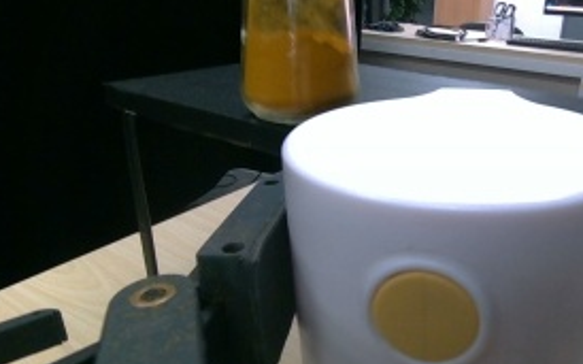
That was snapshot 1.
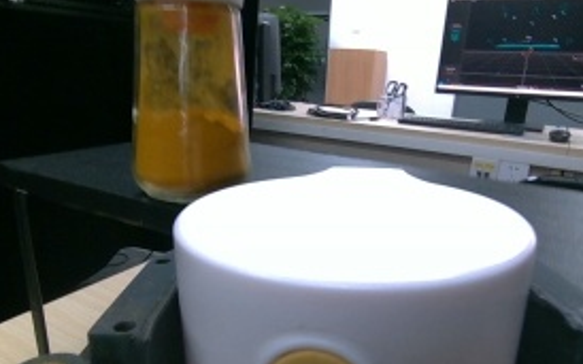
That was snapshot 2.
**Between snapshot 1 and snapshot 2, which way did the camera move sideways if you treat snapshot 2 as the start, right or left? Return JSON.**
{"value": "left"}

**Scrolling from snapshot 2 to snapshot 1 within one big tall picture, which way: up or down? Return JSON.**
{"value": "down"}

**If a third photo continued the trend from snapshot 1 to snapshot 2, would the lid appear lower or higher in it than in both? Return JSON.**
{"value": "lower"}

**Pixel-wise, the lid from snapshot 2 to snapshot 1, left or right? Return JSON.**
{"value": "right"}

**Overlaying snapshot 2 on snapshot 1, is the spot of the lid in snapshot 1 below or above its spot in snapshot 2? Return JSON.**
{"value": "above"}

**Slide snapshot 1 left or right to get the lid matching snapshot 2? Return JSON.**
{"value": "left"}

